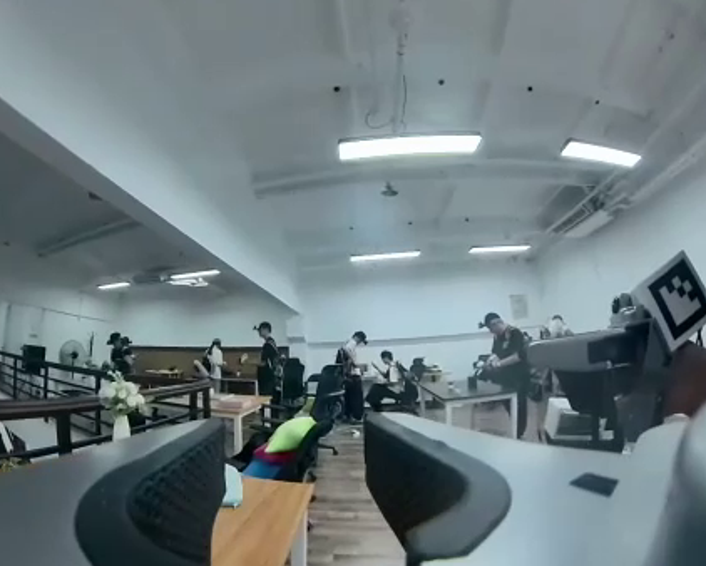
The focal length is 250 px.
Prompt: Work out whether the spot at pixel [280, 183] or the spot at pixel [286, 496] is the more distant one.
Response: spot at pixel [280, 183]

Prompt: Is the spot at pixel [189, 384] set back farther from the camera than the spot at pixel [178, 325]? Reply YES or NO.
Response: NO

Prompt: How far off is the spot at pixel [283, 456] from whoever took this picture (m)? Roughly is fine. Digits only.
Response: 1.2

